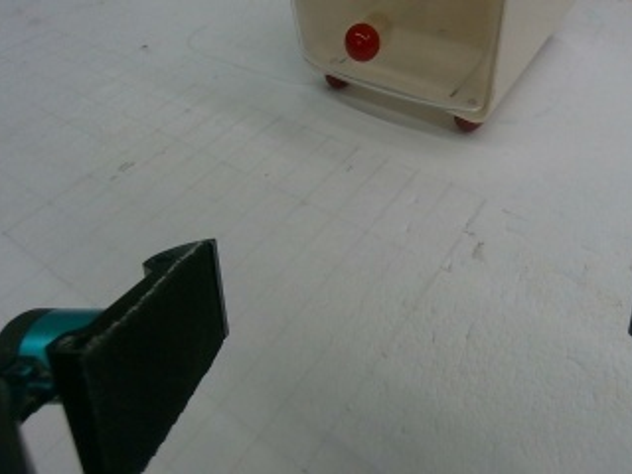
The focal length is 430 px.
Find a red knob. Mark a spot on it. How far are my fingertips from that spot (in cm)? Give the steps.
Where the fingertips would meet: at (414, 261), depth ≈ 11.2 cm
Red knob: at (362, 40), depth ≈ 20.3 cm
Ahead = object depth − fingertip depth = 20.3 − 11.2 = 9.1 cm
Right of the fingertips ≈ -1.7 cm
Down from the fingertips ≈ -9.9 cm
Total distance = √(ahead² + right² + down²) = √(9.1² + (-1.7)² + (-9.9)²) = 13.6 cm
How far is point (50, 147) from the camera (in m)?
0.255
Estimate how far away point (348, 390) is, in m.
0.154
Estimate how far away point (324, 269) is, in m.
0.189
